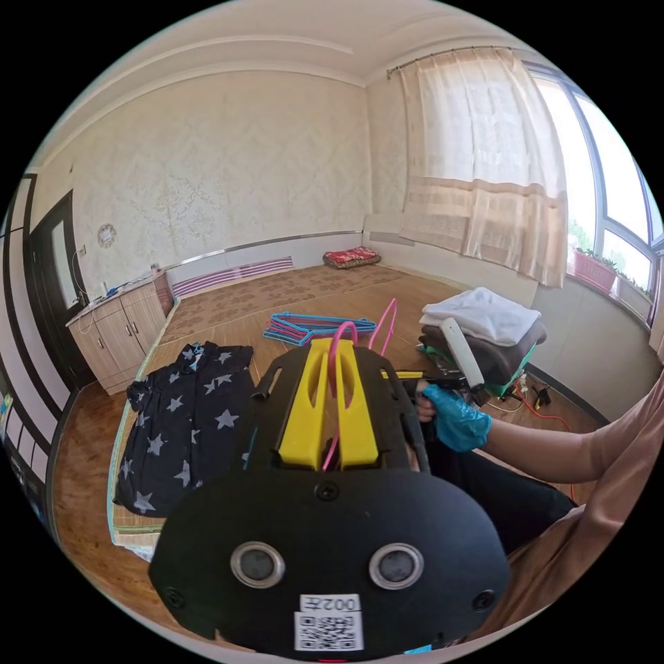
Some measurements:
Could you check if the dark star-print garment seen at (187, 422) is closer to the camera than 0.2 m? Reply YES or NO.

NO

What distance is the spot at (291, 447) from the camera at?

0.06 m

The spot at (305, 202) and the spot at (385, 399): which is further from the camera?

the spot at (305, 202)

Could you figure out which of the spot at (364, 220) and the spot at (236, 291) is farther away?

the spot at (364, 220)

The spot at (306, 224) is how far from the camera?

1.82 m

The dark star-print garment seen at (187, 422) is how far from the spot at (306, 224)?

1.98 m

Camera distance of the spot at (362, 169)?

1.76 m

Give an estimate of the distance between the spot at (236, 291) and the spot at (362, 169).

1.94 m

